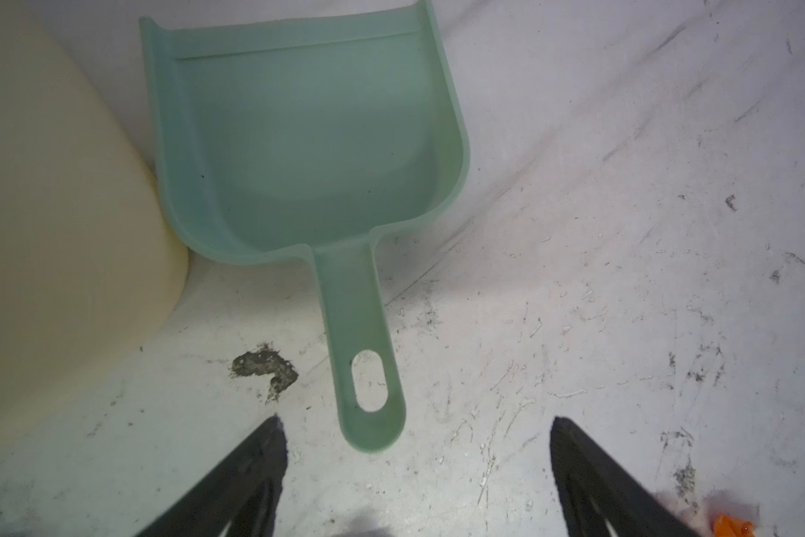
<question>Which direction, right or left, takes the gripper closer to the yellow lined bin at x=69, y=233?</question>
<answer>left</answer>
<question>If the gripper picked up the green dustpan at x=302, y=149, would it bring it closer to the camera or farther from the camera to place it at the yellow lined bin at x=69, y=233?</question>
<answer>closer</answer>
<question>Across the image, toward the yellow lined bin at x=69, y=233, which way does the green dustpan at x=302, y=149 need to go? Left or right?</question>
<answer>left</answer>
